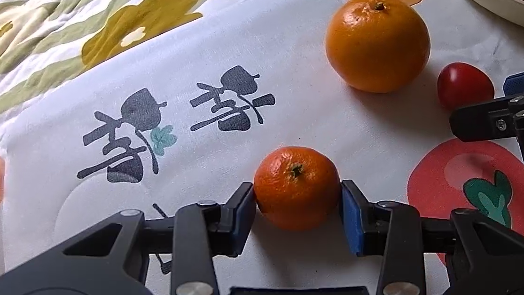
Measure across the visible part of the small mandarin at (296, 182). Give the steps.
Actual size ~ 3.5 cm
Edge pixels: (296, 146), (296, 230)
Size in pixels = 230 - 146 = 84 px
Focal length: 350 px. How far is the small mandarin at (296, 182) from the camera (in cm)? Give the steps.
Distance from the camera = focal length * actual size / size in pixels = 350 * 3.5 / 84 = 14.6 cm
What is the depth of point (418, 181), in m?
0.17
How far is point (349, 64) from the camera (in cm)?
18.5
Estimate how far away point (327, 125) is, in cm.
19.6
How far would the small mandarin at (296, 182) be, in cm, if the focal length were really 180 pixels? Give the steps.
Distance from the camera = focal length * actual size / size in pixels = 180 * 3.5 / 84 = 7.5 cm
